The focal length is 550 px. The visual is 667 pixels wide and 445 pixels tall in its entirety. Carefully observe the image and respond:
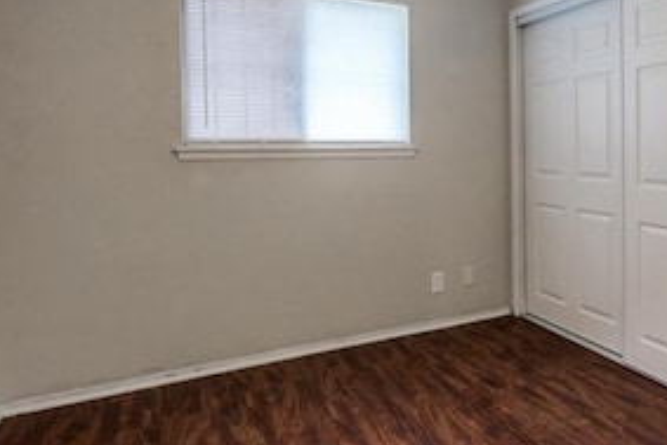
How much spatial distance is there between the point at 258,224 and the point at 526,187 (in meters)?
1.70

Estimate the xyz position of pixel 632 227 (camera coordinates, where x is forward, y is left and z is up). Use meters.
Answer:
(2.59, -1.56, -0.03)

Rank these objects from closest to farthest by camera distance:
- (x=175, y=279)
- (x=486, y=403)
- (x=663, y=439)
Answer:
1. (x=663, y=439)
2. (x=486, y=403)
3. (x=175, y=279)

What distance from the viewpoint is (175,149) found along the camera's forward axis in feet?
9.76

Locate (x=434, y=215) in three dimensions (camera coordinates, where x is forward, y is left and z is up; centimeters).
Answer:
(346, -67, 6)

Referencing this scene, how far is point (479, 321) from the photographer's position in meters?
3.60

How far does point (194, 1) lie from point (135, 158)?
838 mm

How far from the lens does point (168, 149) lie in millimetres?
2976

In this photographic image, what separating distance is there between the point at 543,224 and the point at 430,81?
3.89ft

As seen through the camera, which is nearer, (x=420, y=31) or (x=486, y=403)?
(x=486, y=403)

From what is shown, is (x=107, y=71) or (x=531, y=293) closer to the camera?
(x=107, y=71)

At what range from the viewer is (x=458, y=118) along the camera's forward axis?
11.2 feet

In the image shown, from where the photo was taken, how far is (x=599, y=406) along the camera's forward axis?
2.37m

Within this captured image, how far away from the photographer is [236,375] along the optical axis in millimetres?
3151

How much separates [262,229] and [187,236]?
1.19 feet

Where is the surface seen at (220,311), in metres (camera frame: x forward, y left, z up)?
(3.17, 0.52, -0.42)

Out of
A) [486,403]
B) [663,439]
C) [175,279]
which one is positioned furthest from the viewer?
[175,279]

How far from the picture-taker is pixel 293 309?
3.28 m

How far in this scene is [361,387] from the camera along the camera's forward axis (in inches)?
112

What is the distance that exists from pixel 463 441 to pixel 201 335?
4.91 ft

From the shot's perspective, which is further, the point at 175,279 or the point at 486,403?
the point at 175,279

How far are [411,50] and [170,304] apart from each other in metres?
1.91

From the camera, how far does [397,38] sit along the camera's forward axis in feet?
10.7
